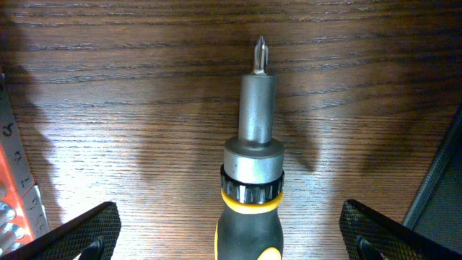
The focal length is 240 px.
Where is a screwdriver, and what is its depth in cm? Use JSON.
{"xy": [249, 239], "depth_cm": 8.8}
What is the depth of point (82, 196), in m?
0.111
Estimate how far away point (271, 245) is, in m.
0.090
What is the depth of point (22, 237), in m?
0.105
